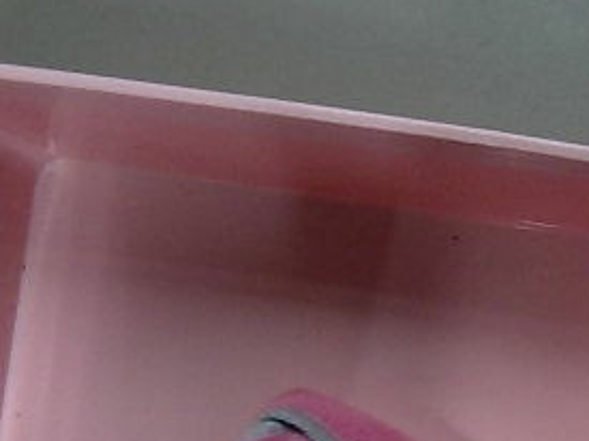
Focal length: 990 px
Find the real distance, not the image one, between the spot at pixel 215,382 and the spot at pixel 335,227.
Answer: 7 cm
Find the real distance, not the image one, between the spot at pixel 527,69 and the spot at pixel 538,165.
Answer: 10 cm
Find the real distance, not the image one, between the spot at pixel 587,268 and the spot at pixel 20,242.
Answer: 21 cm
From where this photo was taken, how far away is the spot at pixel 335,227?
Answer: 36 cm
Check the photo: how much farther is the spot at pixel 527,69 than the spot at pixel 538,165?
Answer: 9 cm
